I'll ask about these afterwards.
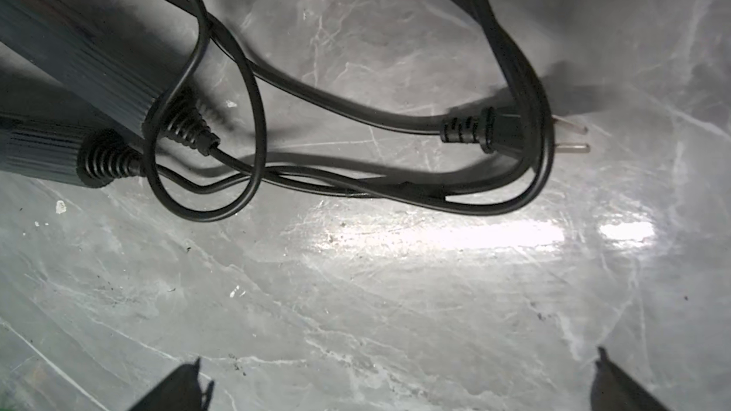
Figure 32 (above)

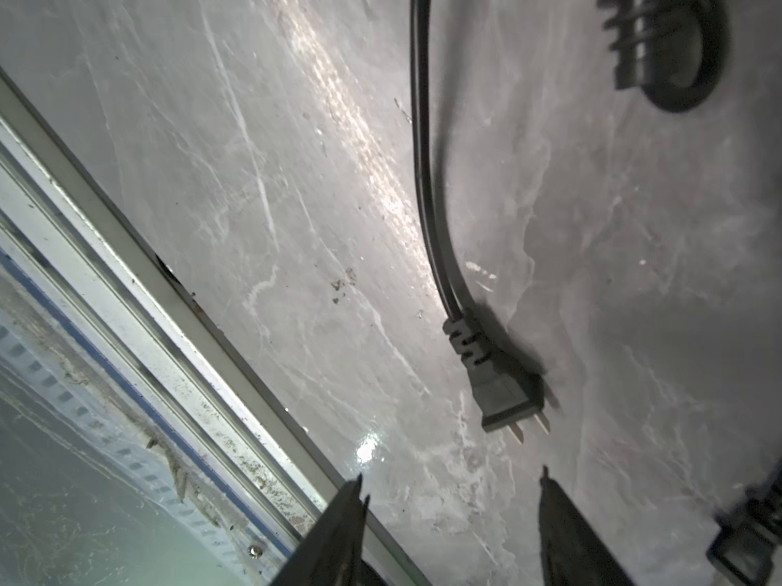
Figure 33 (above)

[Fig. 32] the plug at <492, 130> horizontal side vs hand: right
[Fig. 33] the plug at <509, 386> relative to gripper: right 0.026 m / up 0.004 m / forward 0.040 m
